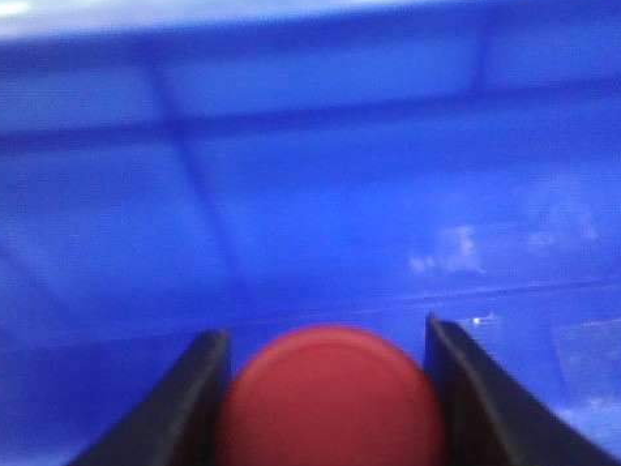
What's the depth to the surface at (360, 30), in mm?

Depth: 135 millimetres.

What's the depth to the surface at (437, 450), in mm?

Depth: 100 millimetres.

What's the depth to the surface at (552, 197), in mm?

Depth: 199 millimetres.

